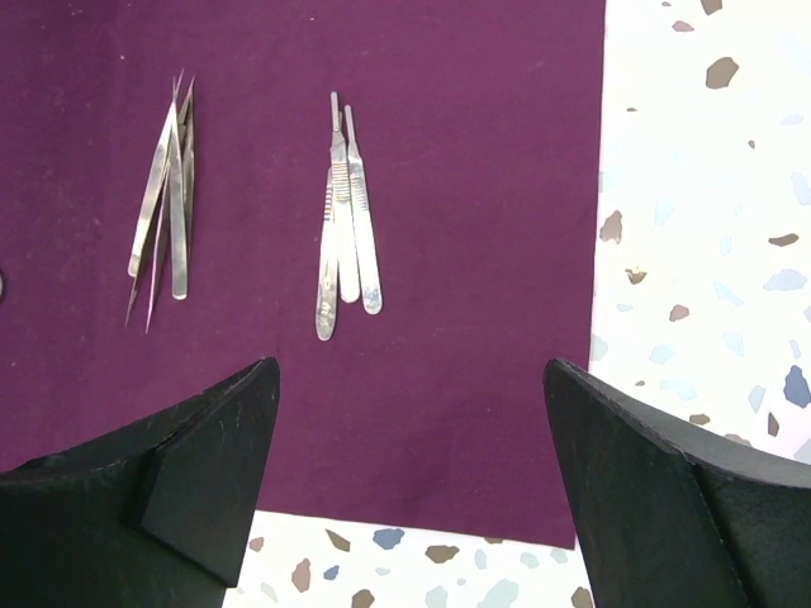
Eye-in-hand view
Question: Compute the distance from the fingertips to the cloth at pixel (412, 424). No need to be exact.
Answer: ~0.14 m

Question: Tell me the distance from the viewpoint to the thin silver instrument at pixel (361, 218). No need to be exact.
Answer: ~0.29 m

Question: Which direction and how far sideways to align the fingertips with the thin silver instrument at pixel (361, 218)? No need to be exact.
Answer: Left 0.03 m

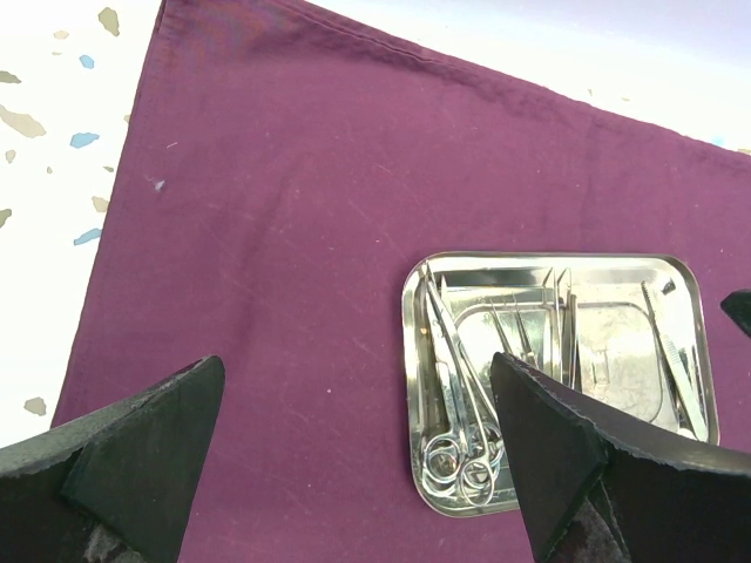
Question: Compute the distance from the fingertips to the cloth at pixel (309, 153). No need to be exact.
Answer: ~0.19 m

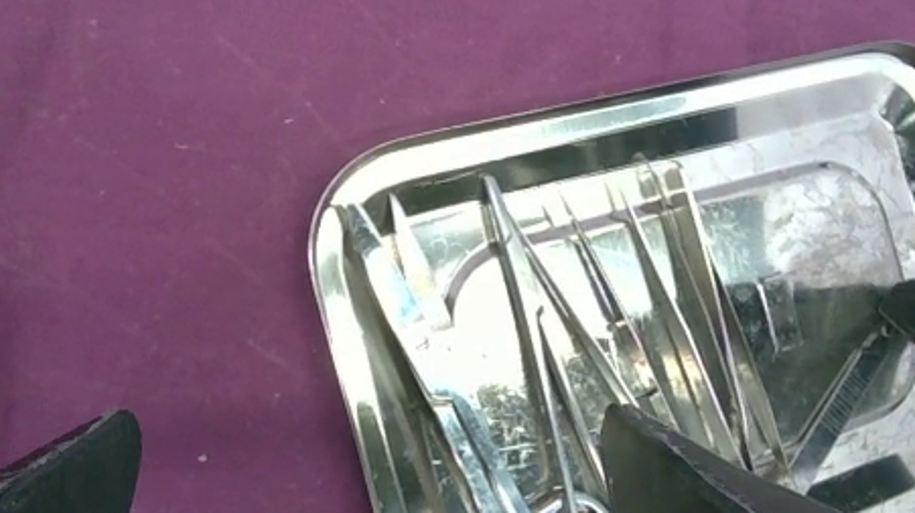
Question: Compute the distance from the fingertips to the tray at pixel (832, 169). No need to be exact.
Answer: ~0.21 m

